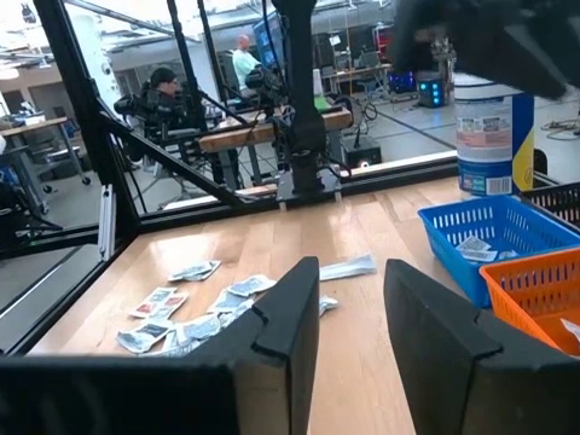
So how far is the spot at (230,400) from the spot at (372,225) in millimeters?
594
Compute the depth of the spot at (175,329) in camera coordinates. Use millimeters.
443
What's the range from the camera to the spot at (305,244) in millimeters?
593
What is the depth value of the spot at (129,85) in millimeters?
4123
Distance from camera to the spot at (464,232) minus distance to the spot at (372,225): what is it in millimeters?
-123
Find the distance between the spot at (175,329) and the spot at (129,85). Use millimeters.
4244
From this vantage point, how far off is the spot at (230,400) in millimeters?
33
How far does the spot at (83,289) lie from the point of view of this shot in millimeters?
572
